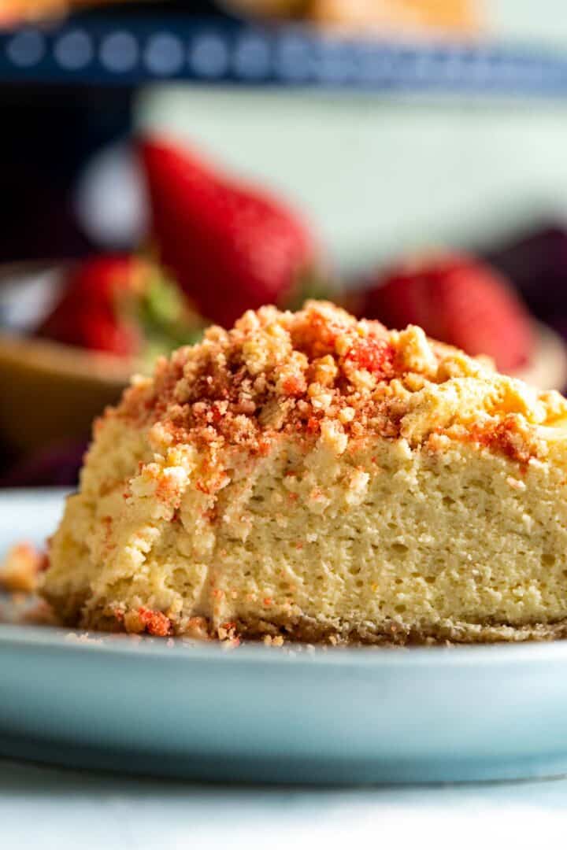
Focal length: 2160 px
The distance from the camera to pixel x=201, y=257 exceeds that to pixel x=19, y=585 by 5 in.
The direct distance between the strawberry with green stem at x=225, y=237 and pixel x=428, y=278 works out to 2 in.
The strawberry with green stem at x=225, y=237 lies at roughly 17 in from the camera.
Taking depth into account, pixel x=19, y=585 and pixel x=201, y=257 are 6 in apart.
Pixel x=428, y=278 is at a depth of 16 in.
